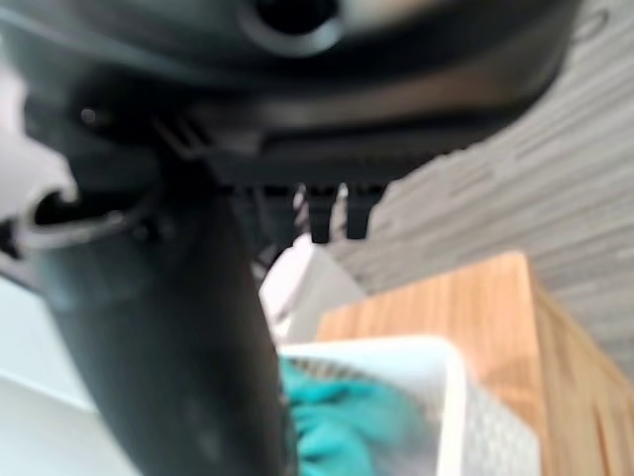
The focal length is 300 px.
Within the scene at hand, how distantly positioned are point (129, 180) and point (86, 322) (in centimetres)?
3.1

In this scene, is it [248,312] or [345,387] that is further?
[345,387]

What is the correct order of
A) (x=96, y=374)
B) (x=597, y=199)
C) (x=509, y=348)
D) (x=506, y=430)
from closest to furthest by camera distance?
(x=96, y=374) → (x=506, y=430) → (x=509, y=348) → (x=597, y=199)

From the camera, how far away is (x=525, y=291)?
277 mm

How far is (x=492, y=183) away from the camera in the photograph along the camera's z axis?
1041 millimetres

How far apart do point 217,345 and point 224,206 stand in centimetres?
3.4

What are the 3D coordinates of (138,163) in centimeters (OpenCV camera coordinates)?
(-3.7, -1.8, 6.2)

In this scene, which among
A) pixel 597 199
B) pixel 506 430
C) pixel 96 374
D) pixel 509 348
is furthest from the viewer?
pixel 597 199

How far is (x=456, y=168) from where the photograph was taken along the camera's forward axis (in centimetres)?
127.2

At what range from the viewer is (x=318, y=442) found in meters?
0.243

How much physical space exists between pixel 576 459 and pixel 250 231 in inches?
11.32

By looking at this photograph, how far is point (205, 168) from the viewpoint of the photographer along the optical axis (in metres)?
0.071

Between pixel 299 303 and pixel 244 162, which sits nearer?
pixel 244 162

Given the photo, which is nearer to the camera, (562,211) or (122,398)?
(122,398)

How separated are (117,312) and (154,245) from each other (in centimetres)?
1.6

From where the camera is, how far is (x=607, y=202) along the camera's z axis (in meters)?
0.705

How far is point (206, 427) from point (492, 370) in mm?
270

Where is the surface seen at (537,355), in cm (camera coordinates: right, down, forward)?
(18.0, 8.8, 24.4)

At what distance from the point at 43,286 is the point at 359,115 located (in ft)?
0.245

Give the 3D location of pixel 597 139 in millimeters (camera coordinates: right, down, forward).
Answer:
(761, -294, 801)

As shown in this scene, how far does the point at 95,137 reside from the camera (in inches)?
2.41

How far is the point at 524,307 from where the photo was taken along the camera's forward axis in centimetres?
27.0

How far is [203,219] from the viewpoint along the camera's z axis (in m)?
0.069
